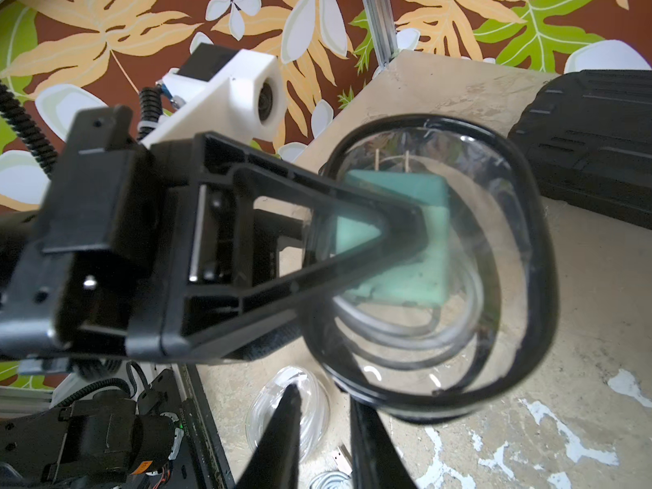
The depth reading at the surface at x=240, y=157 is 3.6 inches.
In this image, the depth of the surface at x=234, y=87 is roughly 5.1 inches.
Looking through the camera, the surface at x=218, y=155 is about 3.6 inches away.
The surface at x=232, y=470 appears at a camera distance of 13.9 inches.
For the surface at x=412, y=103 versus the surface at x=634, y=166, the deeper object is the surface at x=412, y=103.
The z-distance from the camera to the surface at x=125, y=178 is 2.7 inches.
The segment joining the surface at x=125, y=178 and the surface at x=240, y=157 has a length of 1.4 inches.
